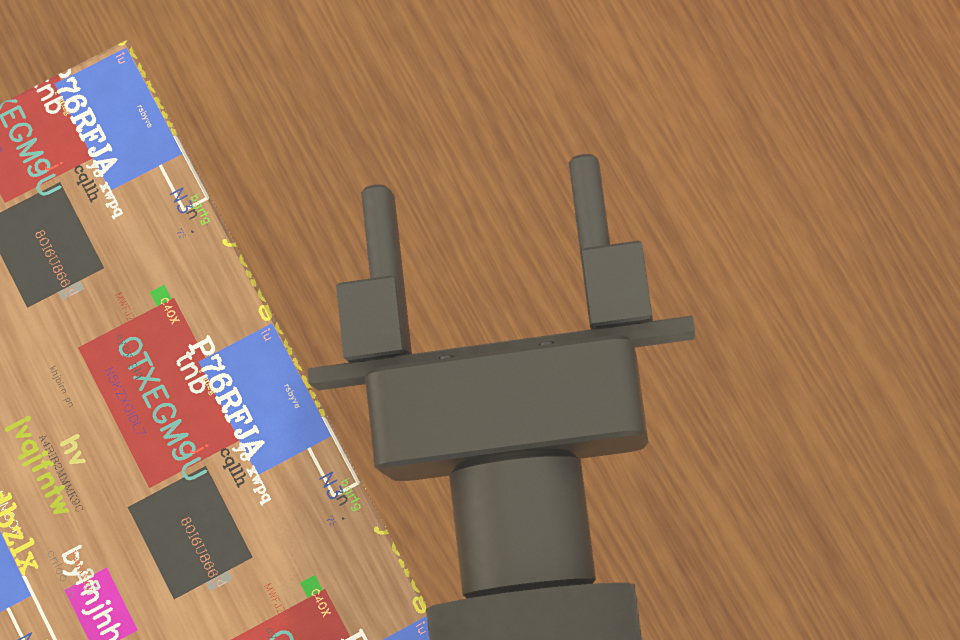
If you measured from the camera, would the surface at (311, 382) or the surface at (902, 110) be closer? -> surface at (311, 382)
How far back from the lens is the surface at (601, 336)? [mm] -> 634
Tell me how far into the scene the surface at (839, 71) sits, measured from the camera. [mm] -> 1875
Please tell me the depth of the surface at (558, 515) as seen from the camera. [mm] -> 613
